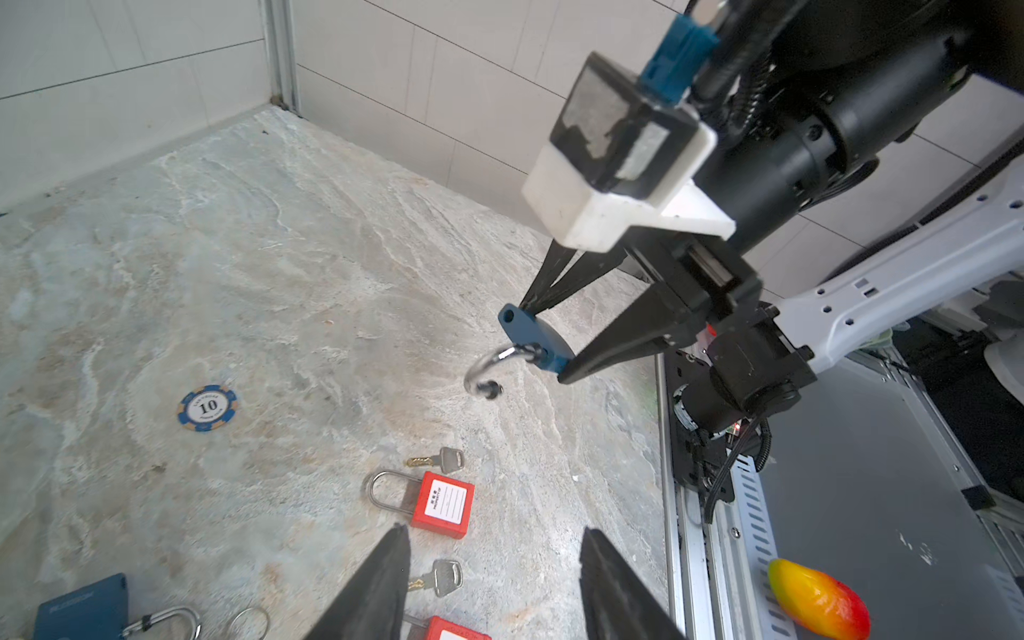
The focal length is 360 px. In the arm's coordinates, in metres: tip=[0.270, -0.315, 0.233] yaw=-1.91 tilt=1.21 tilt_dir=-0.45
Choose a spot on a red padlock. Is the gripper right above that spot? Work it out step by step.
Red padlock: pixel (446, 496)
Where the gripper would land: (405, 635)
Error right in the image ≈ 0.018 m
Error up in the image ≈ 0.085 m
Image right, in the arm's axes = (cos(yaw), sin(yaw)) = (cos(-1.91), sin(-1.91)) = (-0.333, -0.943)
Image up, in the arm's axes = (-sin(yaw), cos(yaw)) = (0.943, -0.333)
Move = error right · image right + error up · image up = 0.018 · (-0.333, -0.943) + 0.085 · (0.943, -0.333) = (0.074, -0.045) m
New position = tip + move = (0.270, -0.315) + (0.074, -0.045) = (0.344, -0.360) m
Length of the move = √(0.074² + (-0.045)²) = 0.087 m
Lined up (within 0.02 m)? 0.087 ≥ 0.02, so no
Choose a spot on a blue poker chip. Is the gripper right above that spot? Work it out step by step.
Blue poker chip: pixel (208, 407)
Where the gripper would land: (405, 635)
Error right in the image ≈ -0.186 m
Error up in the image ≈ 0.140 m
Image right, in the arm's axes = (cos(yaw), sin(yaw)) = (cos(-1.91), sin(-1.91)) = (-0.333, -0.943)
Image up, in the arm's axes = (-sin(yaw), cos(yaw)) = (0.943, -0.333)
Move = error right · image right + error up · image up = -0.186 · (-0.333, -0.943) + 0.140 · (0.943, -0.333) = (0.194, 0.129) m
New position = tip + move = (0.270, -0.315) + (0.194, 0.129) = (0.464, -0.186) m
Length of the move = √(0.194² + 0.129²) = 0.233 m
Lined up (within 0.02 m)? 0.233 ≥ 0.02, so no
